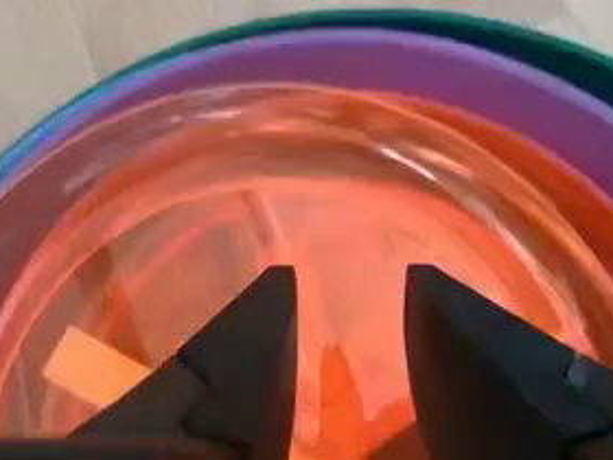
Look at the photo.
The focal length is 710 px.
(1) Where along the depth axis is the spot at [526, 152], counting from the camera? Reply in plain English.
Solution: The depth is 141 millimeters.
(2) For my depth test, please say which of the spot at [202, 397] and the spot at [445, 301] is the farther object. Reply in plain English.
Solution: The spot at [445, 301], it's more distant.
(3) In terms of distance from the camera, does the spot at [438, 327] exceed the spot at [598, 112]?
Solution: No
